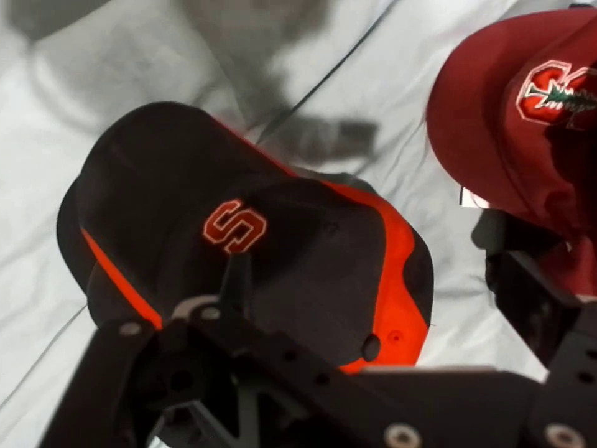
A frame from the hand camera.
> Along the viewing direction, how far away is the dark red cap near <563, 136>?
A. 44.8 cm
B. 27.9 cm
B
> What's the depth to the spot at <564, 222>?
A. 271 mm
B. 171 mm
A
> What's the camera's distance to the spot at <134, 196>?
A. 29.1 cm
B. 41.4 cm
A
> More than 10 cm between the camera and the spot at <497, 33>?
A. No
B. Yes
B
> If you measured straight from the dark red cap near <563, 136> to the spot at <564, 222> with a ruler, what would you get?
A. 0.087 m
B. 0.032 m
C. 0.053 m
C
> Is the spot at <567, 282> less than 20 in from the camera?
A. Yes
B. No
A
